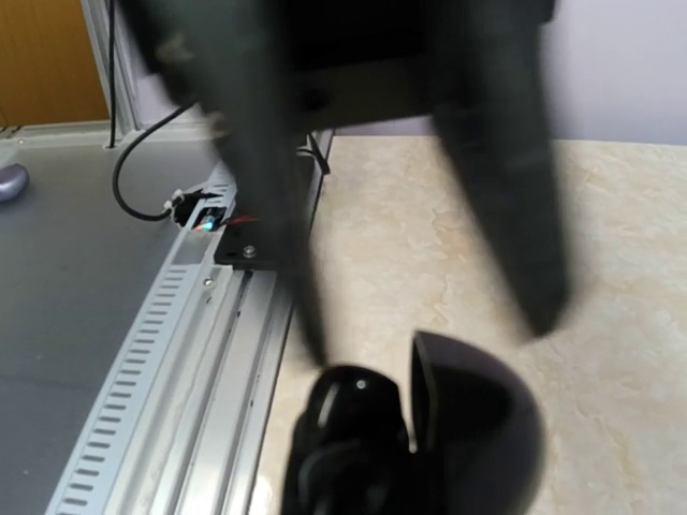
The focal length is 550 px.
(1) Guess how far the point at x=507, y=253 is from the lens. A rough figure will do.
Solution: 8cm
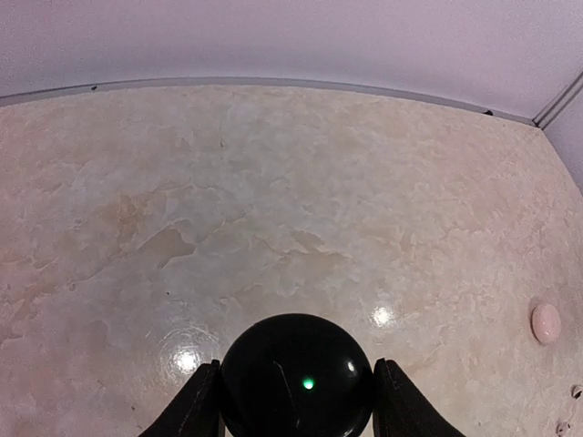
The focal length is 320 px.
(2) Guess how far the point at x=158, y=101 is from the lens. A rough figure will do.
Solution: 30cm
